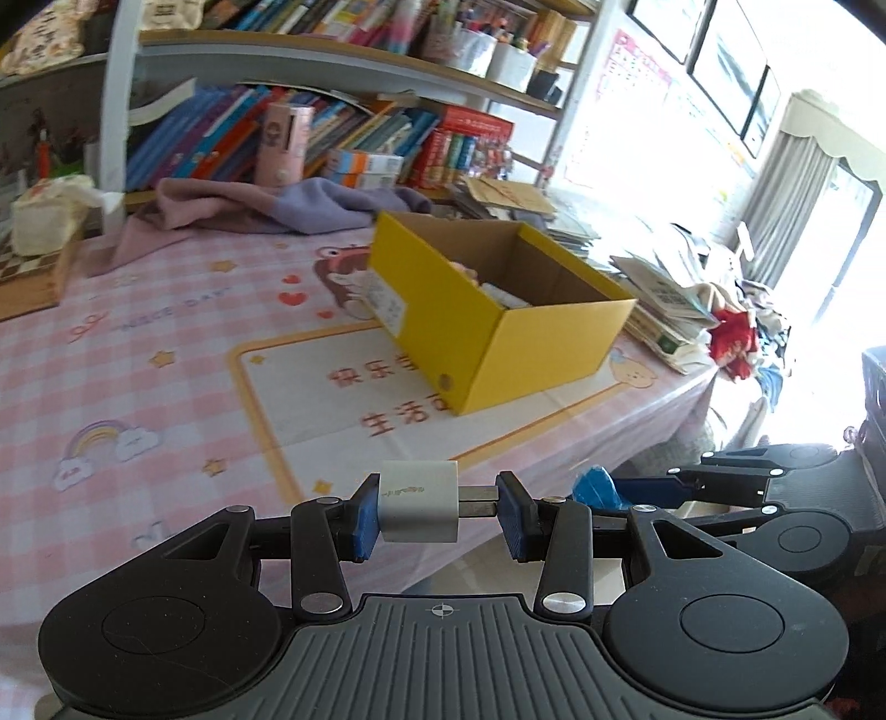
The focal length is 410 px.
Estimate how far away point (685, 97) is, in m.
1.389
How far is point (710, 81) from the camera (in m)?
1.375
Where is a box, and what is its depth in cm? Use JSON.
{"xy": [481, 353], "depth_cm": 34.6}
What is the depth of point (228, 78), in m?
0.593
